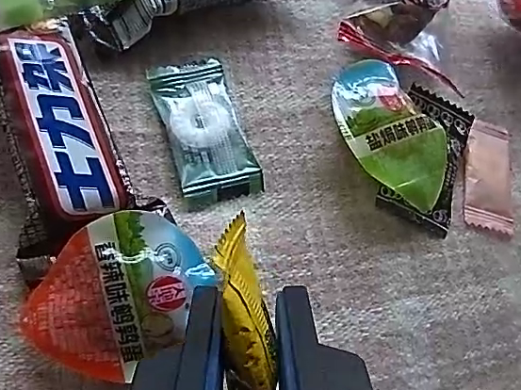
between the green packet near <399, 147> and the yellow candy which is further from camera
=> The green packet
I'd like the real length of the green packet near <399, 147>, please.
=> About 0.051 m
